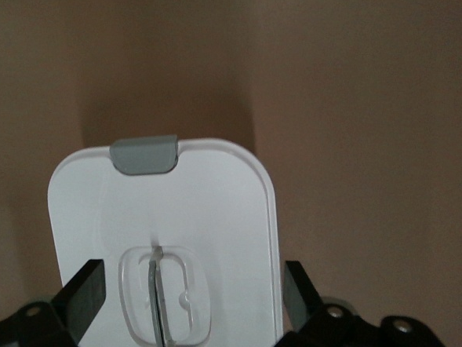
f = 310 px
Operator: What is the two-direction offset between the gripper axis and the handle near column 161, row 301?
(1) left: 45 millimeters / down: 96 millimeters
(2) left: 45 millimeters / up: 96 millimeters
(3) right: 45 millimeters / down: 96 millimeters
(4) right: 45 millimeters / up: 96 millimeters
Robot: (1)
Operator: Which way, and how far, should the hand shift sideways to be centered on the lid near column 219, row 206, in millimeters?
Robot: Right: 15 millimeters.
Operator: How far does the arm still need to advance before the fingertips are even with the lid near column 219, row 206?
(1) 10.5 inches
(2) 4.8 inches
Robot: (2)
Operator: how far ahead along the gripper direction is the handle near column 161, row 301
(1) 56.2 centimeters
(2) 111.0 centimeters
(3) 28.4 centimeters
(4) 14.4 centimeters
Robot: (4)
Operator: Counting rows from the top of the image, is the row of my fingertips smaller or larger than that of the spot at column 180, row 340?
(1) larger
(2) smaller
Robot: (2)
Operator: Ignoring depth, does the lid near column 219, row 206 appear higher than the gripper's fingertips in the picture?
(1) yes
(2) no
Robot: (1)
